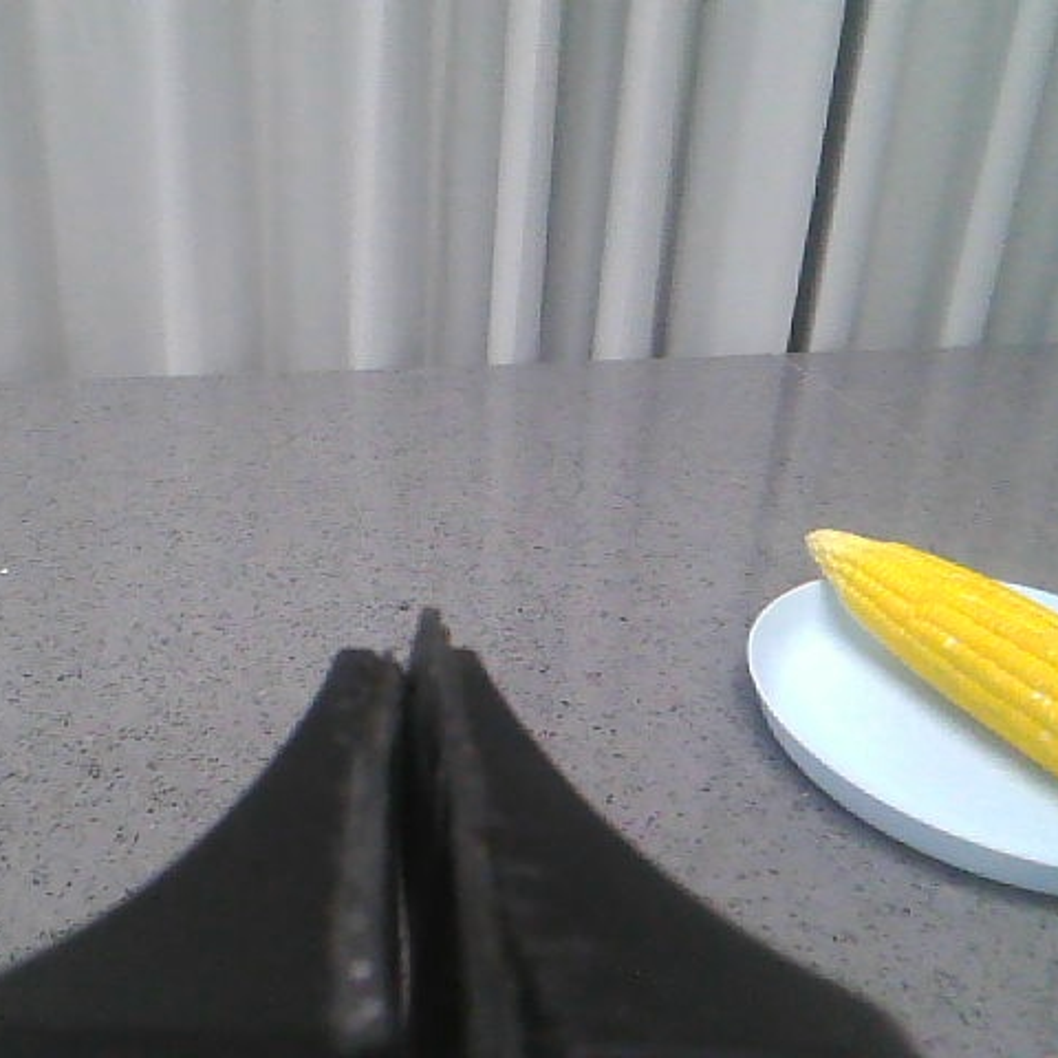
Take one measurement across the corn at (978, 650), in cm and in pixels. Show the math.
Actual size ~ 4.9 cm
Edges: (946, 695), (1020, 594)
Size in pixels = sqrt((1020 - 946)**2 + (695 - 594)**2) = 125 px
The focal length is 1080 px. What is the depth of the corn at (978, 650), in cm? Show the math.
Distance from the camera = focal length * actual size / size in pixels = 1080 * 4.9 / 125 = 42.3 cm
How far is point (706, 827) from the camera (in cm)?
36.1
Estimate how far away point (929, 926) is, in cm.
32.4
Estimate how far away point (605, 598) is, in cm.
49.6
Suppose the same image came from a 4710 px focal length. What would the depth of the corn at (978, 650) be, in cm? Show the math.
Distance from the camera = focal length * actual size / size in pixels = 4710 * 4.9 / 125 = 184.6 cm
